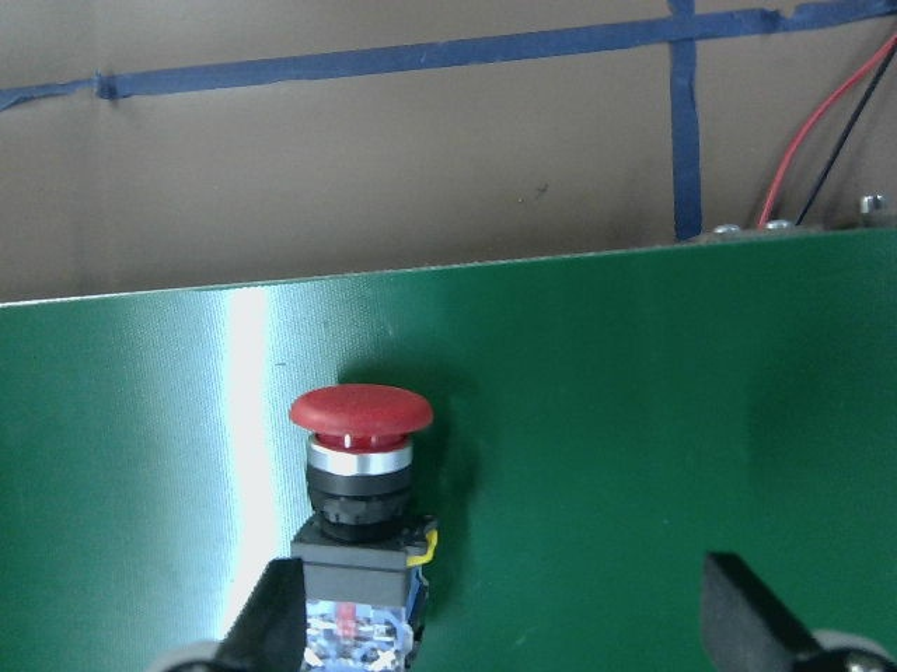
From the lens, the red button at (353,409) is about 0.180 m away.
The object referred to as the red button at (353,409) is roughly 0.040 m long.
